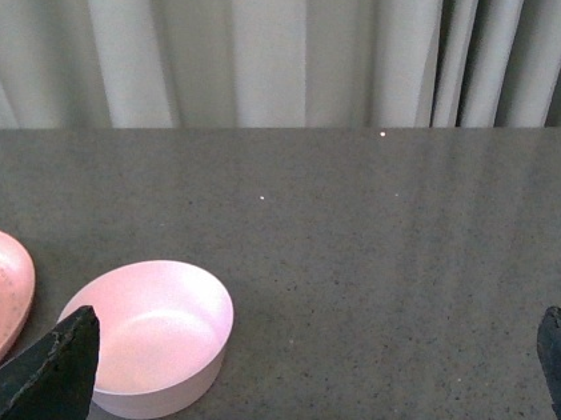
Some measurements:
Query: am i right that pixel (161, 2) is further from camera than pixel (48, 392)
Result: yes
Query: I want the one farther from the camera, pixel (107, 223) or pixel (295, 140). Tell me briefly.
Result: Pixel (295, 140) is further away.
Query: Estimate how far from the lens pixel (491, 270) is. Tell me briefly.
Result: Looks like 18.6 inches.
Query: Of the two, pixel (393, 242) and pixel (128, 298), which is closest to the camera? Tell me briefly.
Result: It looks like pixel (128, 298) is nearer.
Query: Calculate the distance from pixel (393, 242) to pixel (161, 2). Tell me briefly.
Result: Somewhere around 16.0 inches.
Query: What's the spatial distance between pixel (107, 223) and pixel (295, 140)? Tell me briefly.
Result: 10.9 inches or so.
